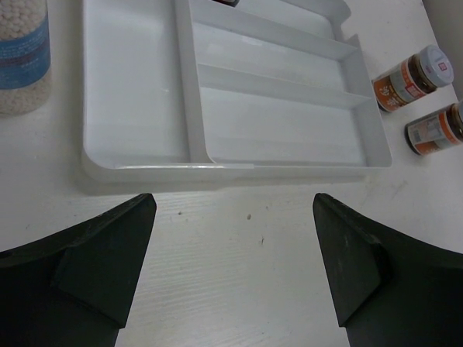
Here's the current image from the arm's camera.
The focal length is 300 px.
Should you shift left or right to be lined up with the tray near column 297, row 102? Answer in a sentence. The tray near column 297, row 102 is positioned to the gripper's right.
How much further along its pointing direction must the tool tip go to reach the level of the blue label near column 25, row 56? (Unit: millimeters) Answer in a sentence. Depth-wise, along the approach, the blue label near column 25, row 56 lies in front of the fingers by 78mm.
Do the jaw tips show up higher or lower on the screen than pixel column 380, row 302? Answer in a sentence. The jaw tips are higher in the shot.
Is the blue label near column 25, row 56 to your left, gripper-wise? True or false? true
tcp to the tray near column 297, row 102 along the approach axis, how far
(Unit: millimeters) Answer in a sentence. Along the tool axis, the tray near column 297, row 102 sits beyond the tool tip by 224mm.
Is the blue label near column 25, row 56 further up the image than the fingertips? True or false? True.
